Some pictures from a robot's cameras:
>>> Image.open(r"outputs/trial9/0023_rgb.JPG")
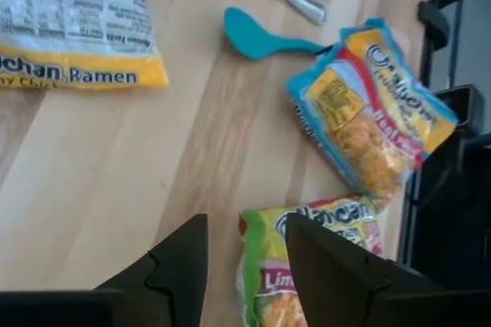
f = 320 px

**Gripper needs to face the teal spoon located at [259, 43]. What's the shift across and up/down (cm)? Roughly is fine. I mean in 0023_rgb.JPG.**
right by 2, then up by 7

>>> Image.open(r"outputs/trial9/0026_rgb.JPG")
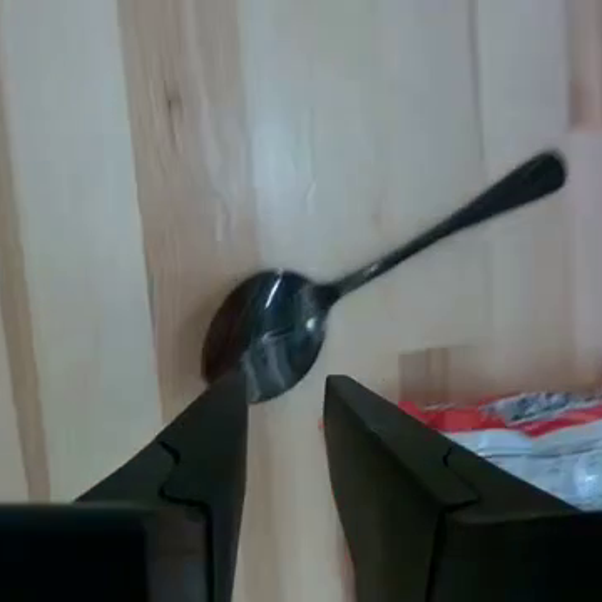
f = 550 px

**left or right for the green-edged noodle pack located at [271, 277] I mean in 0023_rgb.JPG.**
right

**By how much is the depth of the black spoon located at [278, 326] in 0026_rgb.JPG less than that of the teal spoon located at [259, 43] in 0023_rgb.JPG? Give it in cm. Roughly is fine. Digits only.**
8

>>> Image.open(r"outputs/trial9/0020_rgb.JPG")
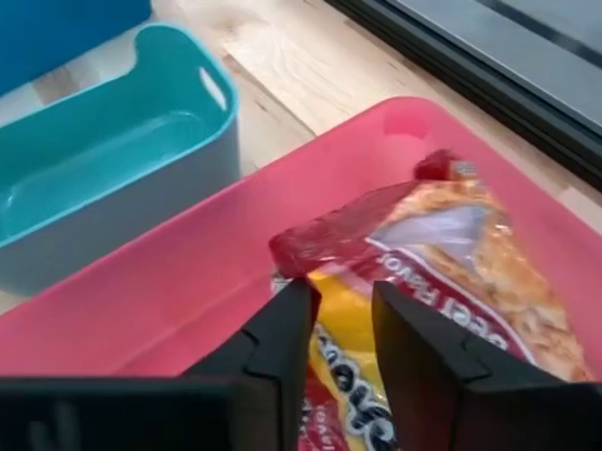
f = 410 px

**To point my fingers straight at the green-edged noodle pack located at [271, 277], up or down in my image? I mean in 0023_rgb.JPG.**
down

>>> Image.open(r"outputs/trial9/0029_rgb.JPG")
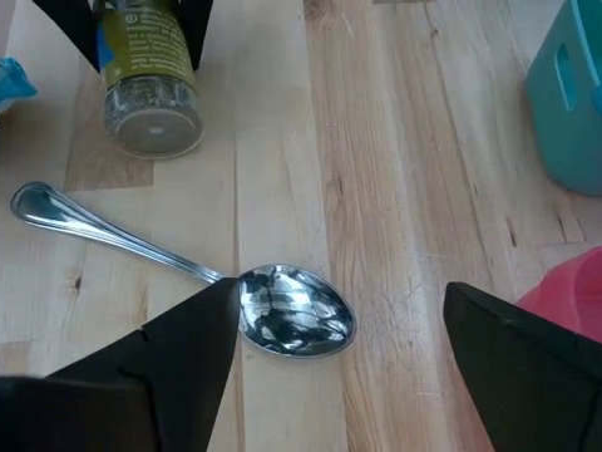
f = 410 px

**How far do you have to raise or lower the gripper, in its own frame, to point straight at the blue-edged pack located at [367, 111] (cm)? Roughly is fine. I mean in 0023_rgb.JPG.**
up by 2

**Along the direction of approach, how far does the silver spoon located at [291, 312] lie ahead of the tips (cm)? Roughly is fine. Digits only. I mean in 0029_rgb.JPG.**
6

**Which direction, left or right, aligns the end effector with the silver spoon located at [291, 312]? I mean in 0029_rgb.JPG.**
left

